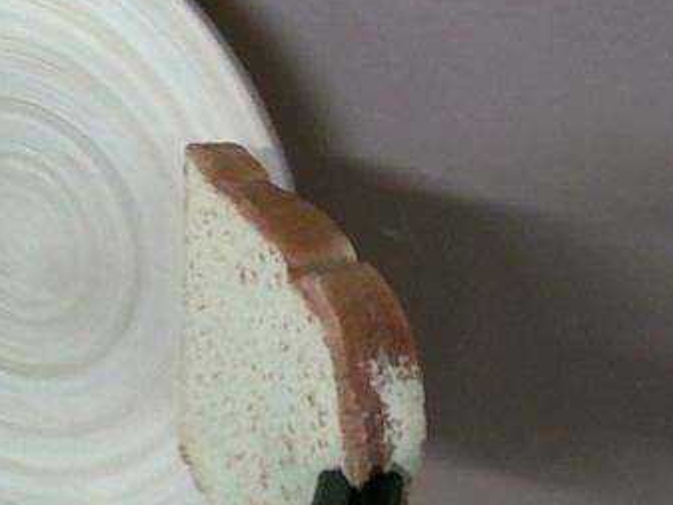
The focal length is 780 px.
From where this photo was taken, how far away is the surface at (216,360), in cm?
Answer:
19.8 cm.
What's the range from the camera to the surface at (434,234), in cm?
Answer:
31.2 cm.
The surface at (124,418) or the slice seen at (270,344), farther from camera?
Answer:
The surface at (124,418).
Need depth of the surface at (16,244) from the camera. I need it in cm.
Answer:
37.0 cm.
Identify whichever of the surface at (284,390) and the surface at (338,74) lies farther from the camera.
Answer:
The surface at (338,74).
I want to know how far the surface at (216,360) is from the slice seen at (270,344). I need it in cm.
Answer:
3.1 cm.
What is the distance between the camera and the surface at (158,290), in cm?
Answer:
34.2 cm.
